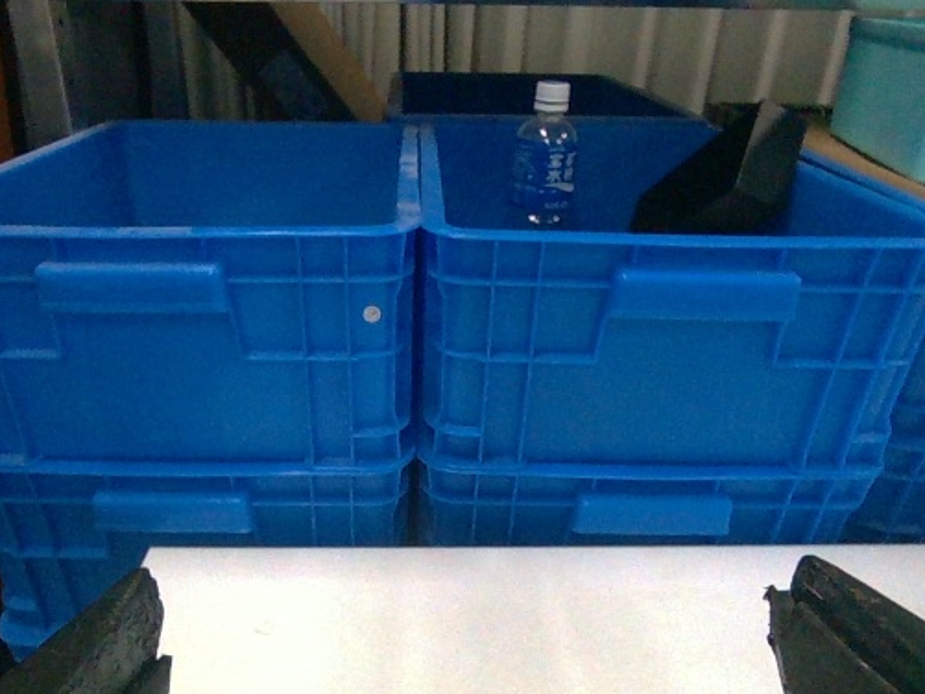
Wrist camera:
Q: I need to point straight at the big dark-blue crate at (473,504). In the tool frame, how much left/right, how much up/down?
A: The in-plane displacement from the gripper axis to the big dark-blue crate at (473,504) amounts to 3.6 cm right and 23.0 cm down.
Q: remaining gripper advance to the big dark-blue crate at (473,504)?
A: Moving straight along its axis, the tool tip reaches the level of the big dark-blue crate at (473,504) after 33.2 cm.
